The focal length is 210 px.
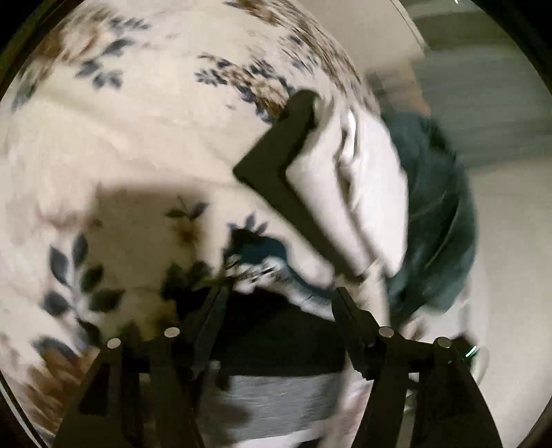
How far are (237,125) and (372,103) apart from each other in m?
0.858

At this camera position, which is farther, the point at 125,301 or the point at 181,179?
the point at 181,179

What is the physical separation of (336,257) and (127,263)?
218 millimetres

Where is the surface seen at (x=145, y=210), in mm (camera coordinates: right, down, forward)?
(-88, -16, 121)

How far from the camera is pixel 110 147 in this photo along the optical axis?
0.328 ft

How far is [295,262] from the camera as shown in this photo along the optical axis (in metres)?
0.227

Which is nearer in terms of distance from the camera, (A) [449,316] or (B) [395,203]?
(B) [395,203]

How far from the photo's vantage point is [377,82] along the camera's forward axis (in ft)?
2.809

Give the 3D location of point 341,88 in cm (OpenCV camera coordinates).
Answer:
(17.4, -39.6, 45.7)

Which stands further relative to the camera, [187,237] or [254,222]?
[254,222]

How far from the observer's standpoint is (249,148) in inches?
7.72

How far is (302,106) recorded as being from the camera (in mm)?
229

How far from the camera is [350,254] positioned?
0.243 meters

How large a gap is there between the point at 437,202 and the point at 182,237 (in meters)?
0.655

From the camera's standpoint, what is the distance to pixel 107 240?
9.9 cm

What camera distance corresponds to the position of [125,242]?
10.8 cm

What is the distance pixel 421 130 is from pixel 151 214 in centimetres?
78.6
